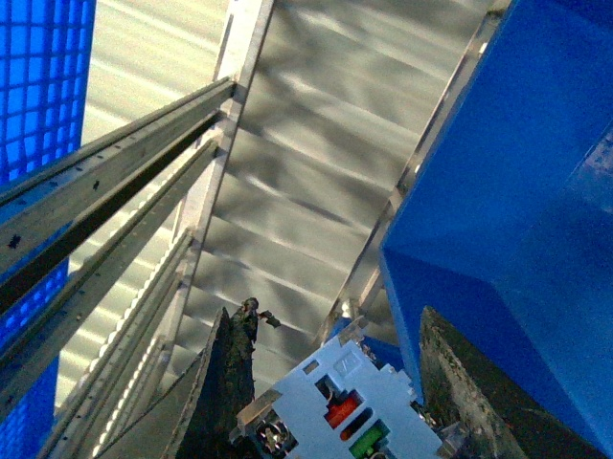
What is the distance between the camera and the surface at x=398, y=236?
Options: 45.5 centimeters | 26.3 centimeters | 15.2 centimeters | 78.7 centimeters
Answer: 45.5 centimeters
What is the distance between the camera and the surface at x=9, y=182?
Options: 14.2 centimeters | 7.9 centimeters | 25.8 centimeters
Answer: 25.8 centimeters
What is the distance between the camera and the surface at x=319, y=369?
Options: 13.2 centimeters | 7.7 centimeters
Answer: 7.7 centimeters
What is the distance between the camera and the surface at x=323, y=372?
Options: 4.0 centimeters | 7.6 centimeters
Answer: 7.6 centimeters
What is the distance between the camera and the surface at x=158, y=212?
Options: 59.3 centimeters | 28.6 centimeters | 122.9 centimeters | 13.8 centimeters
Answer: 59.3 centimeters
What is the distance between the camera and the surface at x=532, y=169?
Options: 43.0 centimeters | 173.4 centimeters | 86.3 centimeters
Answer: 43.0 centimeters
